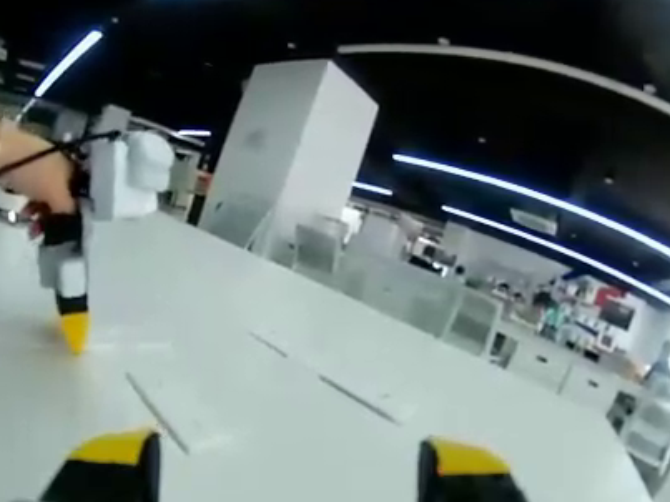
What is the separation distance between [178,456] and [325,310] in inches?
25.79

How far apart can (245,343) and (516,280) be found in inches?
231.82

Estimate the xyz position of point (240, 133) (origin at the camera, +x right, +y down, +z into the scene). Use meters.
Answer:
(-0.970, -1.260, 3.457)

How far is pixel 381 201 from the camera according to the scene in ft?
17.53

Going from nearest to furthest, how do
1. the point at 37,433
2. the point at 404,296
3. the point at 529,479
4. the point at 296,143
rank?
the point at 37,433 → the point at 529,479 → the point at 404,296 → the point at 296,143

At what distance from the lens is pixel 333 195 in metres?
3.69

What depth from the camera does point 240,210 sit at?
1.99 meters

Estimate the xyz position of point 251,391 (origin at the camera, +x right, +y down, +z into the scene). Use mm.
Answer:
(-81, 142, 324)

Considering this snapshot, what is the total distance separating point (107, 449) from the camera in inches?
2.78

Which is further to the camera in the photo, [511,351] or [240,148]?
[240,148]

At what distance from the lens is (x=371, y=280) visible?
1.35 meters

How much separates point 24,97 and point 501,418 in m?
7.17

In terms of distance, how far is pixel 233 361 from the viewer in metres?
0.38

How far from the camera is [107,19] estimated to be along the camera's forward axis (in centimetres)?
260.9

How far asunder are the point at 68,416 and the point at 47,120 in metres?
6.62

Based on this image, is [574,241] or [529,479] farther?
[574,241]

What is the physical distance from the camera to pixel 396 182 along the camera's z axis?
5.29 meters

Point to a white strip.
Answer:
(167,414)
